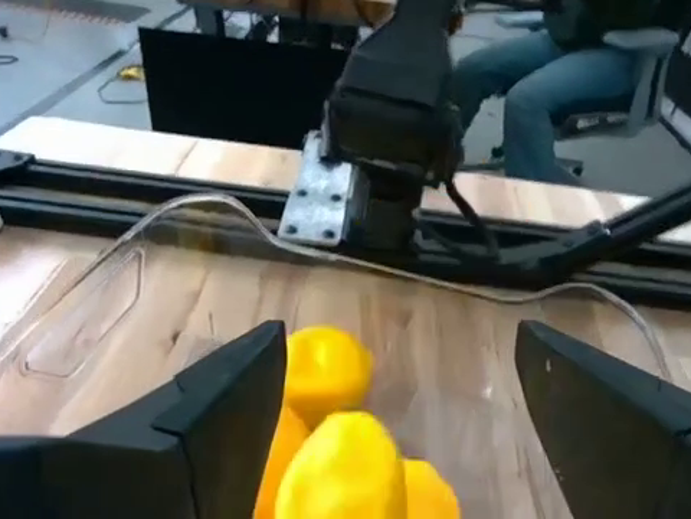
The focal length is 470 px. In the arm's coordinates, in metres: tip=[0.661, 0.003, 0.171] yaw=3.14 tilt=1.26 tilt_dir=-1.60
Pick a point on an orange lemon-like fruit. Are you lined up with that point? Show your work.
Orange lemon-like fruit: pixel (429, 496)
Spot straight below the gripper: below the image
Gap right in the image ≈ 0.029 m
Gap up in the image ≈ 0.025 m
Image right, in the arm's axes = (cos(yaw), sin(yaw)) = (cos(3.14), sin(3.14)) = (-1.000, 0.002)
Image up, in the arm's axes = (-sin(yaw), cos(yaw)) = (-0.002, -1.000)
Move = gap right × image right + gap up × image up = 0.029 × (-1.000, 0.002) + 0.025 × (-0.002, -1.000) = (-0.029, -0.025) m
New position = tip + move = (0.661, 0.003) + (-0.029, -0.025) = (0.632, -0.022) m
Distance to move = √((-0.029)² + (-0.025)²) = 0.038 m
Lined up (within 0.02 m)? 0.038 ≥ 0.02, so no
